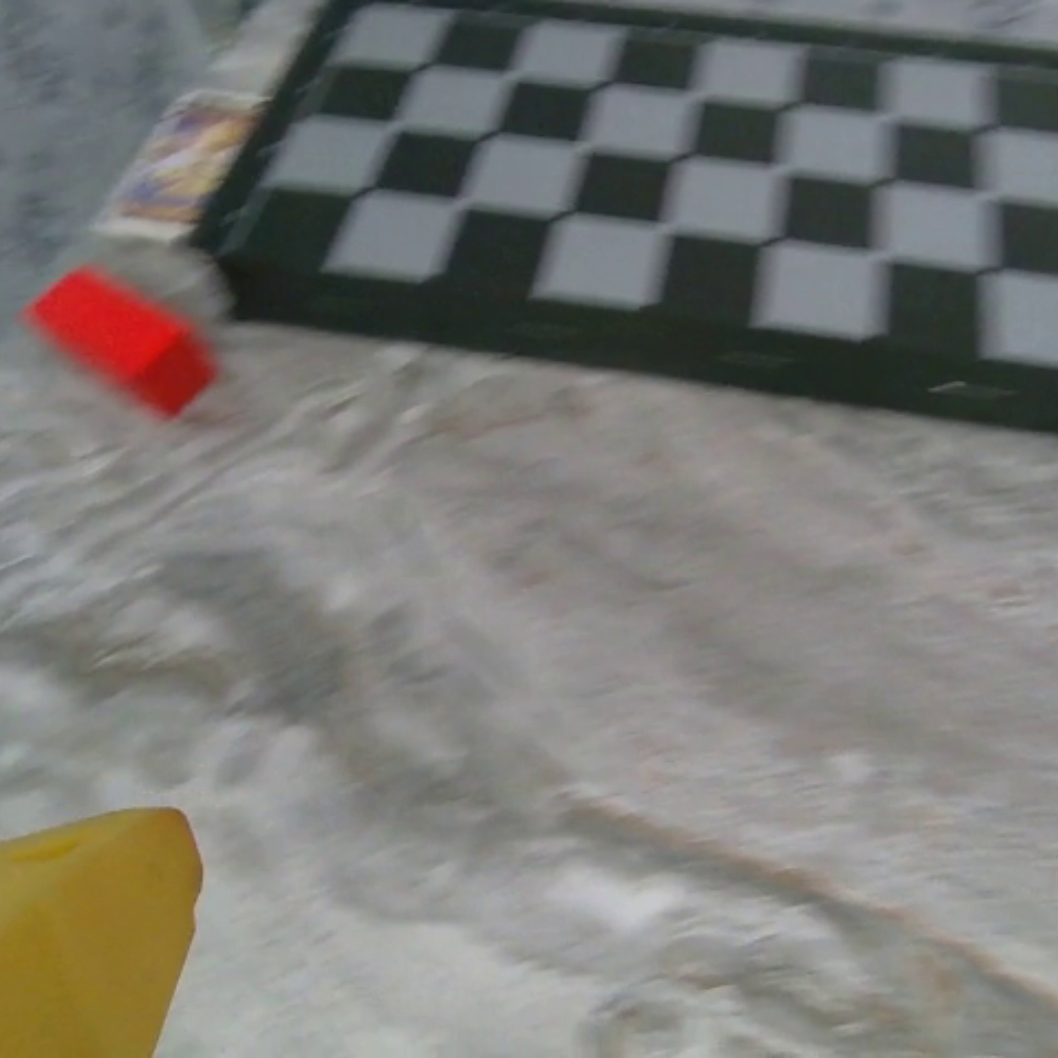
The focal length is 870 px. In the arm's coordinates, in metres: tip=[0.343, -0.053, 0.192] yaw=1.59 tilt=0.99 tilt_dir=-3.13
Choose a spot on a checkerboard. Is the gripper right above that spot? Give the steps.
Checkerboard: at (840, 214)
Spot straight below the gripper: (614, 973)
Gap right in the image ≈ 0.083 m
Gap up in the image ≈ 0.254 m
Image right, in the arm's axes = (cos(yaw), sin(yaw)) = (cos(1.59), sin(1.59)) = (-0.019, 1.000)
Image up, in the arm's axes = (-sin(yaw), cos(yaw)) = (-1.000, -0.019)
Move = gap right · image right + gap up · image up = 0.083 · (-0.019, 1.000) + 0.254 · (-1.000, -0.019) = (-0.256, 0.078) m
Target = tip + move = (0.343, -0.053) + (-0.256, 0.078) = (0.087, 0.025) m
Distance to move = √((-0.256)² + 0.078²) = 0.268 m
Lined up (within 0.02 m)? 0.268 ≥ 0.02, so no
